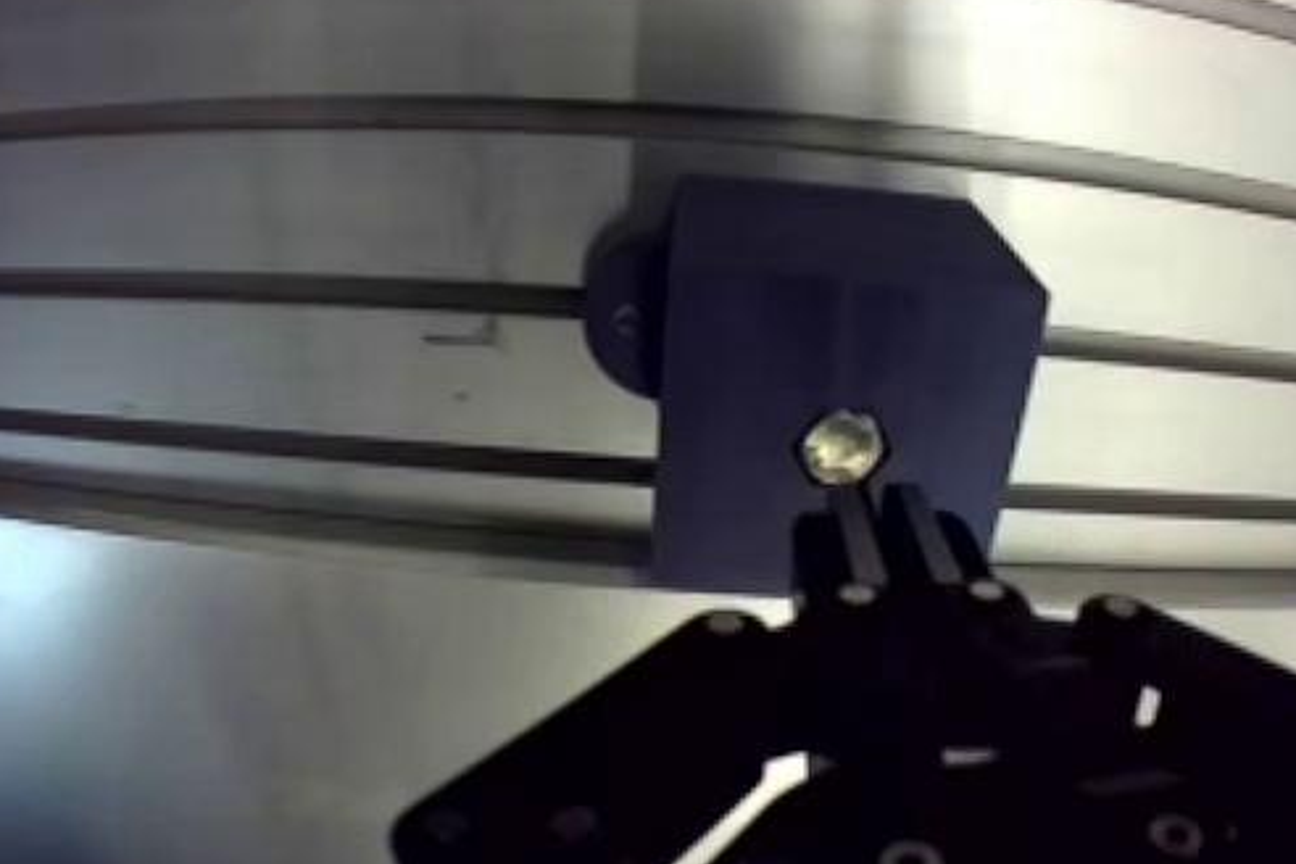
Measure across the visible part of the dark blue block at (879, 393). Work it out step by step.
Real size ≈ 7.2 cm
Opposite edges: (661, 381), (1024, 402)
Size in the image = sqrt((1024 - 661)^2 + (402 - 381)^2) = 364 px
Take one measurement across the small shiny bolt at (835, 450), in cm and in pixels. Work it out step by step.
Real size ≈ 1.6 cm
Opposite edges: (803, 461), (881, 435)
Size in the image = sqrt((881 - 803)^2 + (461 - 435)^2) = 82 px
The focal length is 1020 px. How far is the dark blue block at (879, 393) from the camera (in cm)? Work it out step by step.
Distance = focal length * real size / size in the image = 1020 * 7.2 / 364 = 20.2 cm
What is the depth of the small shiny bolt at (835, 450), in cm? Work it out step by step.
Distance = focal length * real size / size in the image = 1020 * 1.6 / 82 = 19.9 cm
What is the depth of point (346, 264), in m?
0.259
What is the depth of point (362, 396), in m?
0.278
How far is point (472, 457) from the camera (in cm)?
29.3
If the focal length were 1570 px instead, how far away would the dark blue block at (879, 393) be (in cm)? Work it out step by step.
Distance = focal length * real size / size in the image = 1570 * 7.2 / 364 = 31.1 cm
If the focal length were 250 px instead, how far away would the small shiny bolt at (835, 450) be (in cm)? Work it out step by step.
Distance = focal length * real size / size in the image = 250 * 1.6 / 82 = 4.9 cm
